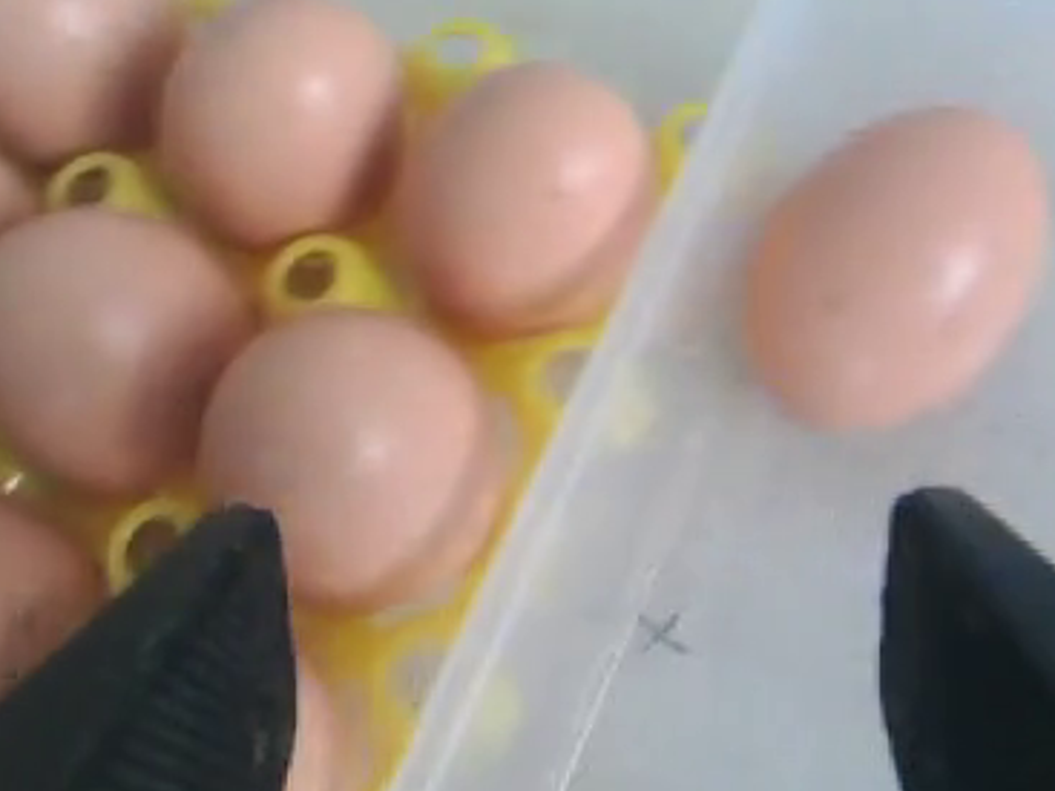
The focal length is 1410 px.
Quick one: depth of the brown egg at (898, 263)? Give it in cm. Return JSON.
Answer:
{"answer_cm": 22.1}
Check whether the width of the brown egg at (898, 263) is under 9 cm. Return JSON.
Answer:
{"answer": true}
